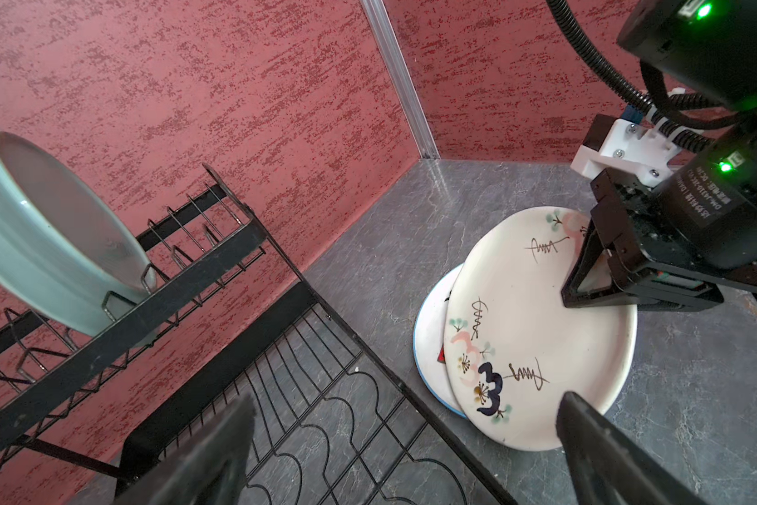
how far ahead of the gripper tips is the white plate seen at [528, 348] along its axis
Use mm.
137 mm.
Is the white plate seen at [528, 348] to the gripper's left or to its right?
Right.
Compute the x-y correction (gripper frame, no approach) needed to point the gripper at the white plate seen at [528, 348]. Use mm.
Right: 111 mm and down: 116 mm.
